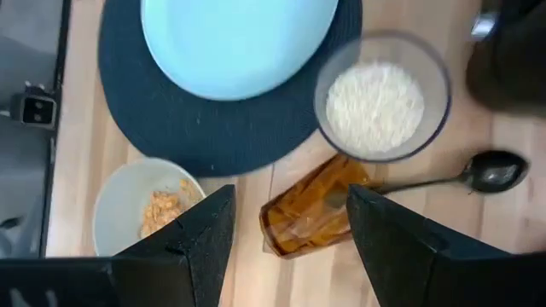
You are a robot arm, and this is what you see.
Prompt: Verify: point 496,110 has smaller depth from the camera than point 259,35.
Response: Yes.

Prompt: distance point 496,110 and point 259,35
[centimetres] Number only.
Response: 27.2

Prompt: Given 15cm, is point 99,250 nearer the camera than that?
Response: No.

Prompt: Give me the range from the camera to point 273,196. [centimetres] Number only.
Response: 35.0

